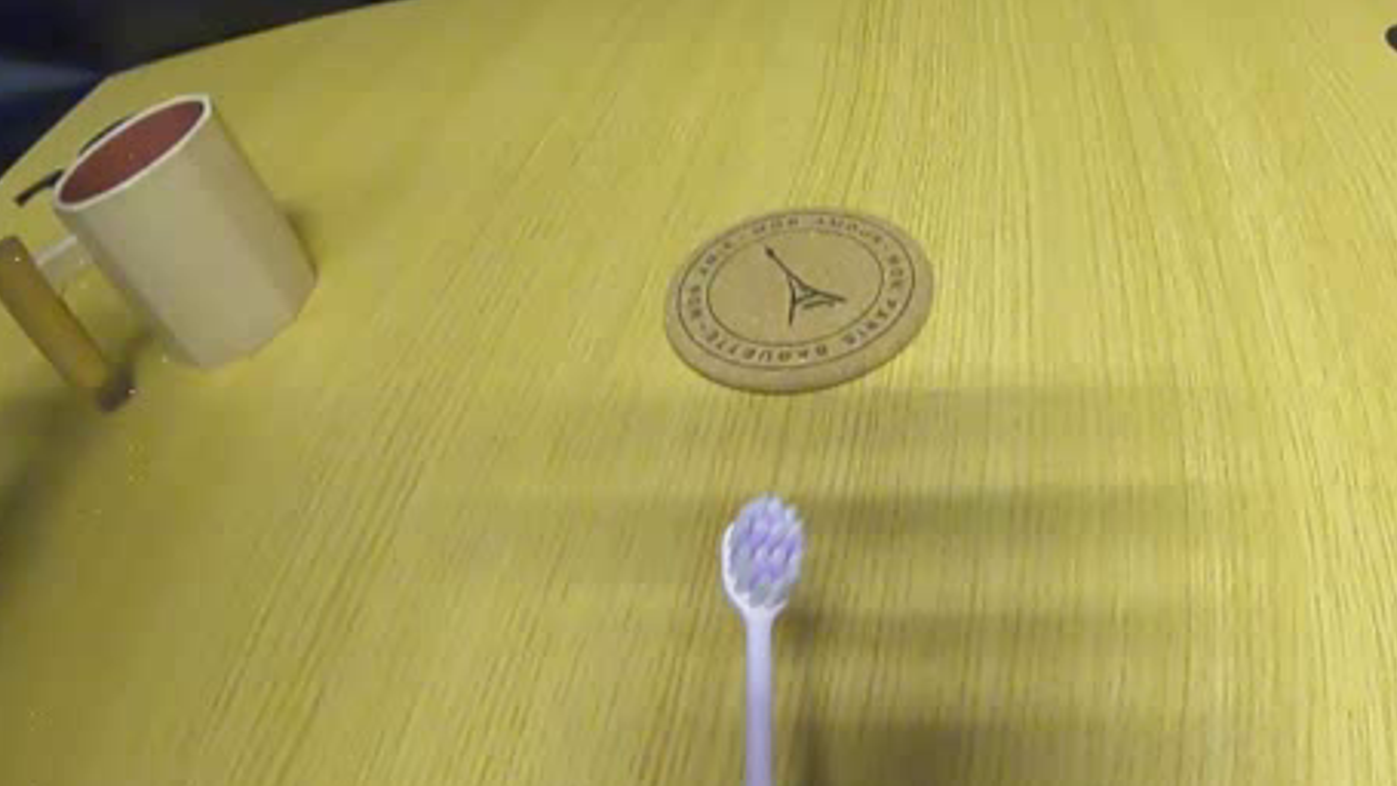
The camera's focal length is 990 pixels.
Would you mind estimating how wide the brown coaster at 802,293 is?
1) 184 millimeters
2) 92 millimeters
2

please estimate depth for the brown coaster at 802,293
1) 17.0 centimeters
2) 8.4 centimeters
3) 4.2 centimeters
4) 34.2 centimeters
4

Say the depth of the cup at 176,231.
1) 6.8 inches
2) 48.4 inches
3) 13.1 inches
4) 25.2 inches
3

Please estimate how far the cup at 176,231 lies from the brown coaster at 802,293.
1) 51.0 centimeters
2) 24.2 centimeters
2

